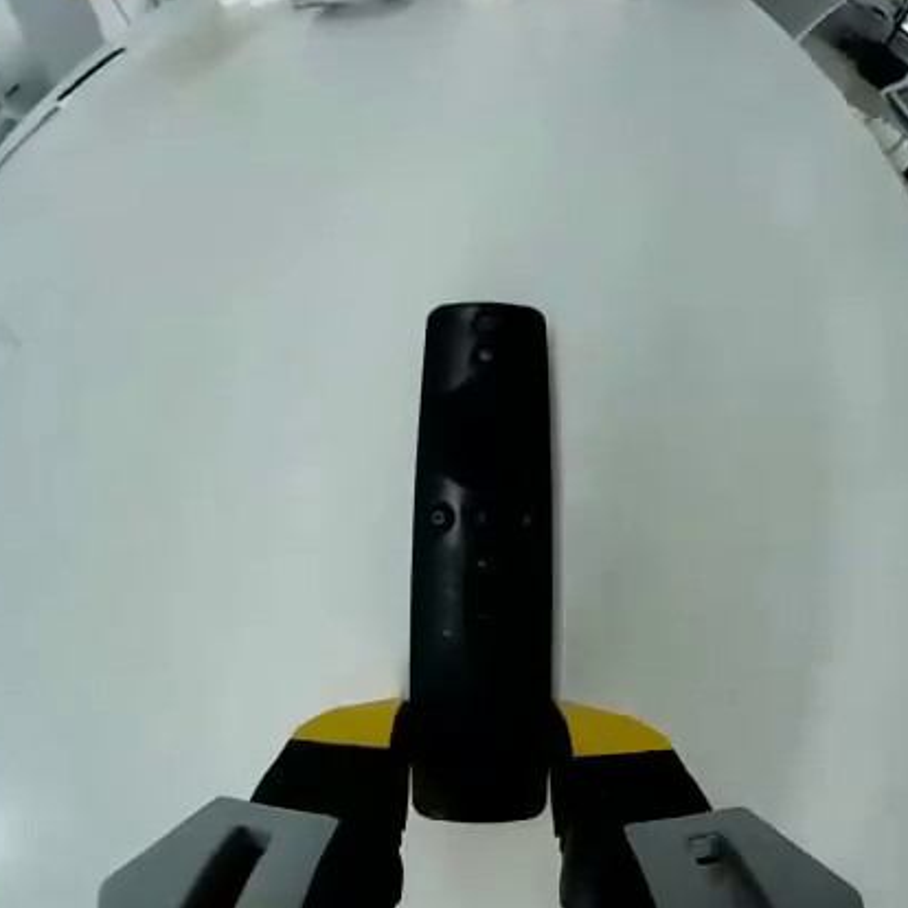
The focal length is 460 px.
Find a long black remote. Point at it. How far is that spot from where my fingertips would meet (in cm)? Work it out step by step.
Where the fingertips would meet: at (476, 654), depth ≈ 12.4 cm
Long black remote: at (483, 512), depth ≈ 11.3 cm
Ahead = object depth - fingertip depth = 11.3 - 12.4 = -1.1 cm
Right of the fingertips ≈ 0.2 cm
Down from the fingertips ≈ -4.2 cm
Straight-line distance = √(ahead² + right² + down²) = √((-1.1)² + 0.2² + (-4.2)²) = 4.3 cm
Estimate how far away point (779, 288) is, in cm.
15.8
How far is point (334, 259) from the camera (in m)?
0.15
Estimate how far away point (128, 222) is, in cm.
16.5
